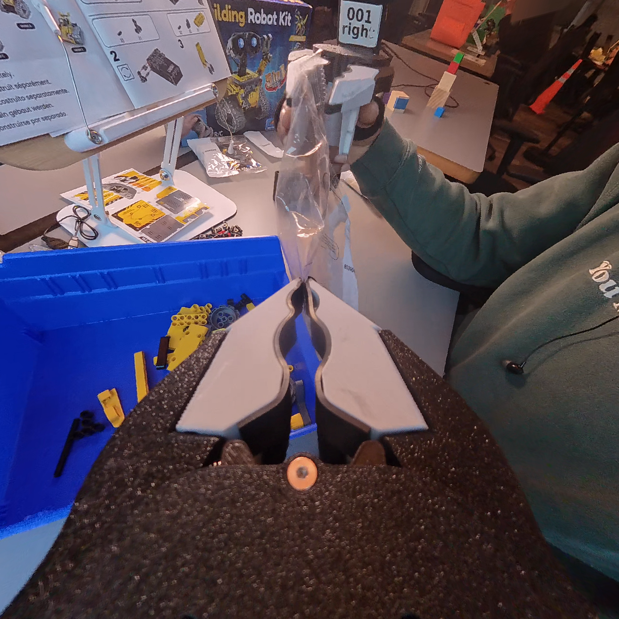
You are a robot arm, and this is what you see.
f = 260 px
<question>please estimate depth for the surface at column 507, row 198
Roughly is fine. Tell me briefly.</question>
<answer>Roughly 38 cm from the viewpoint.</answer>
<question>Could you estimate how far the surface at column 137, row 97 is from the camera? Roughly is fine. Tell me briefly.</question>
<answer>Close to 27 cm.</answer>
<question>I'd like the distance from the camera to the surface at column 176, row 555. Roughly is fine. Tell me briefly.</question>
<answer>Depth: 4 cm.</answer>
